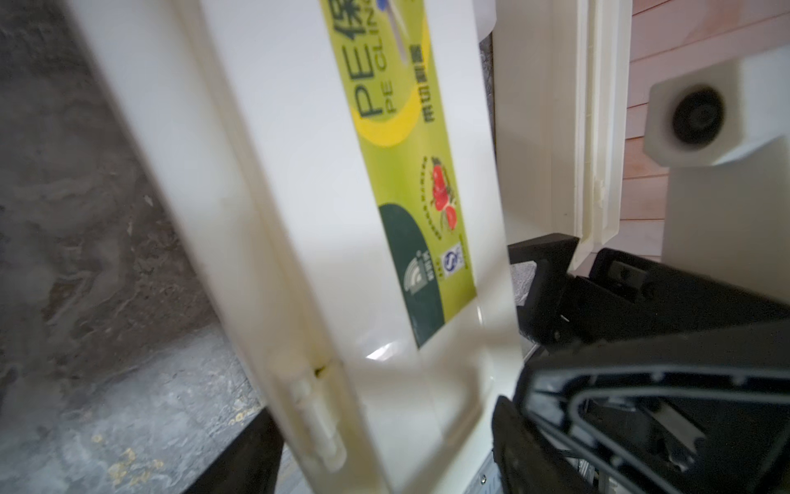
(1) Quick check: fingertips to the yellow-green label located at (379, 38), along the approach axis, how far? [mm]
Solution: 10 mm
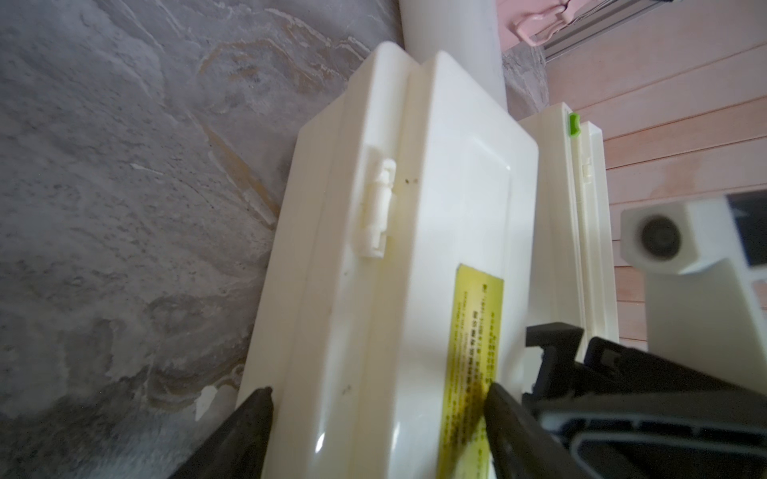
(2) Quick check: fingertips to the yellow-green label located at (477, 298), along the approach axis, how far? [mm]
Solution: 15 mm
